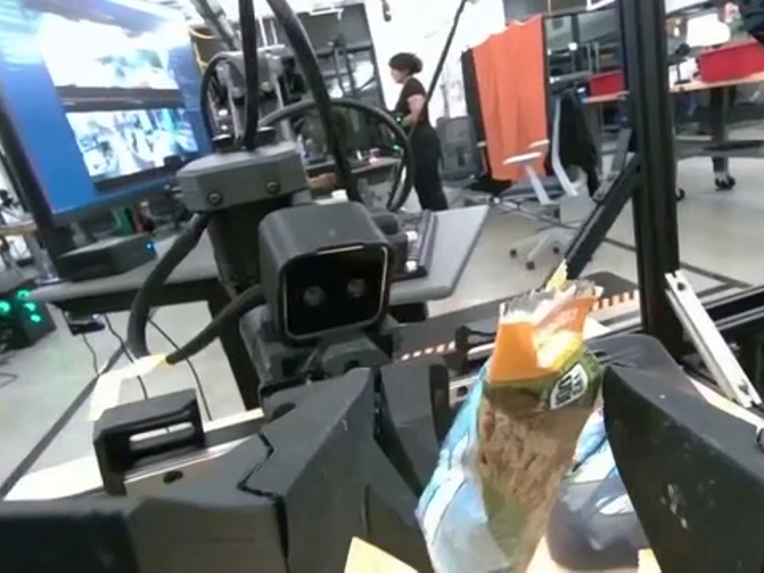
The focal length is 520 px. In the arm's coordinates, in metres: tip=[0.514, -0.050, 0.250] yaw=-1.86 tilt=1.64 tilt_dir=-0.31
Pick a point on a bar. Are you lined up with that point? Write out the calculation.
Bar: pixel (521, 417)
Going straight down, the gripper lands at: (508, 503)
Gap right in the picture ≈ 0.006 m
Gap up in the picture ≈ -0.012 m (measured parallel to the ground, though from here the point appears above the landing spot)
Picture right, in the arm's axes = (cos(yaw), sin(yaw)) = (cos(-1.86), sin(-1.86)) = (-0.285, -0.958)
Picture up, in the arm's axes = (-sin(yaw), cos(yaw)) = (0.958, -0.285)
Move = gap right × picture right + gap up × picture up = 0.006 × (-0.285, -0.958) + (-0.012) × (0.958, -0.285) = (-0.013, -0.002) m
Target = tip + move = (0.514, -0.050) + (-0.013, -0.002) = (0.501, -0.052) m
Distance to move = √((-0.013)² + (-0.002)²) = 0.013 m
Lined up (within 0.02 m)? 0.013 < 0.02, so yes
